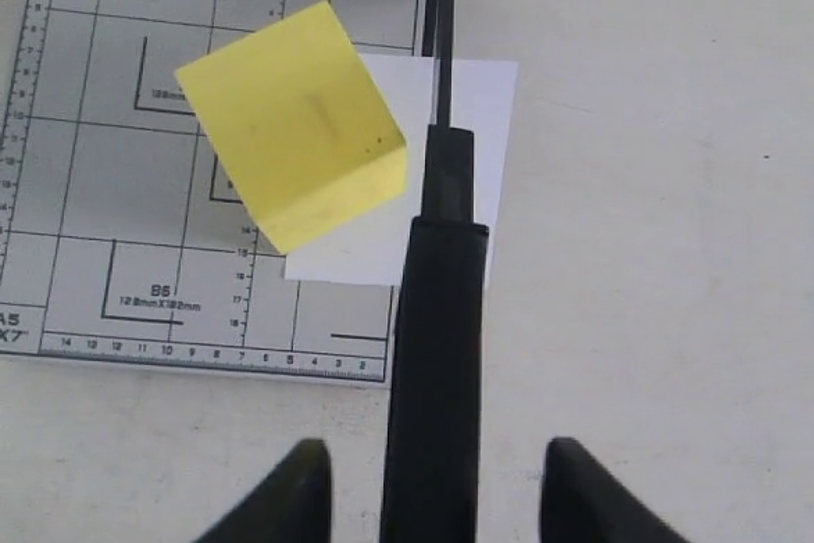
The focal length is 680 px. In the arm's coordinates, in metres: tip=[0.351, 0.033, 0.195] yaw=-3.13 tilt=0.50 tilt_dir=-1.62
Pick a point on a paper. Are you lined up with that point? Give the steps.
Paper: pixel (363, 253)
Spot straight below the gripper: (436, 477)
Offset right in the image ~ -0.026 m
Offset up in the image ~ 0.077 m
Image right, in the arm's axes = (cos(yaw), sin(yaw)) = (cos(-3.13), sin(-3.13)) = (-1.000, -0.012)
Image up, in the arm's axes = (-sin(yaw), cos(yaw)) = (0.012, -1.000)
Move = offset right * image right + offset up * image up = -0.026 * (-1.000, -0.012) + 0.077 * (0.012, -1.000) = (0.027, -0.077) m
Goal = tip + move = (0.351, 0.033) + (0.027, -0.077) = (0.378, -0.044) m
Length of the move = sqrt(0.027**2 + (-0.077)**2) = 0.082 m
Lined up (within 0.02 m)? 0.082 >= 0.02, so no
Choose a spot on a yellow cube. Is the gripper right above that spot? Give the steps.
Yellow cube: pixel (307, 139)
Spot straight below the gripper: (436, 477)
Offset right in the image ~ -0.043 m
Offset up in the image ~ 0.105 m
Image right, in the arm's axes = (cos(yaw), sin(yaw)) = (cos(-3.13), sin(-3.13)) = (-1.000, -0.012)
Image up, in the arm's axes = (-sin(yaw), cos(yaw)) = (0.012, -1.000)
Move = offset right * image right + offset up * image up = -0.043 * (-1.000, -0.012) + 0.105 * (0.012, -1.000) = (0.044, -0.104) m
Goal = tip + move = (0.351, 0.033) + (0.044, -0.104) = (0.395, -0.071) m
Length of the move = sqrt(0.044**2 + (-0.104)**2) = 0.113 m
Lined up (within 0.02 m)? 0.113 >= 0.02, so no
